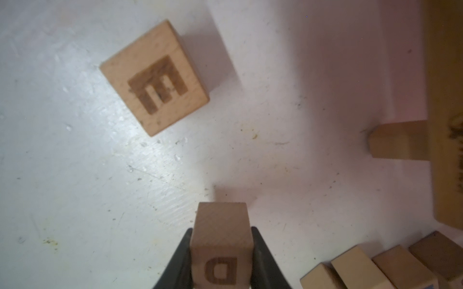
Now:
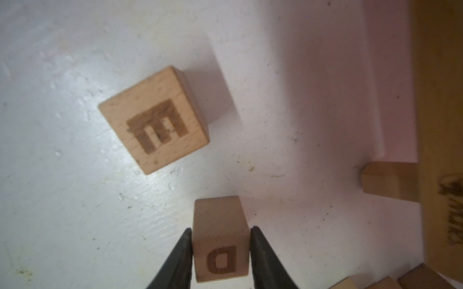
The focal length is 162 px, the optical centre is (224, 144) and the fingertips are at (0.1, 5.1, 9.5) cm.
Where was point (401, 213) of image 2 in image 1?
[413, 179]
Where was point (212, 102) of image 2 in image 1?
[212, 68]
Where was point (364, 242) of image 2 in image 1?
[373, 210]
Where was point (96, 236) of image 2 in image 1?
[110, 207]
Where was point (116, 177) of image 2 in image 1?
[125, 149]
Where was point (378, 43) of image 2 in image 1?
out of view
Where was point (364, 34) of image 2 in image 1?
out of view
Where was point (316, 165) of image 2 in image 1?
[321, 130]
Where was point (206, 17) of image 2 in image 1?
out of view
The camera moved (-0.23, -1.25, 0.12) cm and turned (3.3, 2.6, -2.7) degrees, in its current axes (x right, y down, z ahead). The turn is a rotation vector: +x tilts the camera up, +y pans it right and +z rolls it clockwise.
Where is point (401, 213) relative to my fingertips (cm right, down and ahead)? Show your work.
In image 1: (413, 179)
Lens distortion: small, but non-square pixels can throw off triangulation
Depth ≈ 13.5 cm
Right of the camera ≈ 14.8 cm
Down from the camera ≈ 5.4 cm
Offset = (right, down, depth) - fingertips = (14.8, 5.4, 13.5) - (0.1, 5.1, 9.5) = (14.7, 0.3, 4.0) cm
If I closed now, would that point be between the fingertips? no
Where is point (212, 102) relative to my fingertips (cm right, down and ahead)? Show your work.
In image 1: (212, 68)
Lens distortion: small, but non-square pixels can throw off triangulation
Depth ≈ 8.9 cm
Right of the camera ≈ -0.7 cm
Down from the camera ≈ -2.1 cm
Offset = (right, down, depth) - fingertips = (-0.7, -2.1, 8.9) - (0.1, 5.1, 9.5) = (-0.8, -7.2, -0.6) cm
If I closed now, would that point be between the fingertips? no
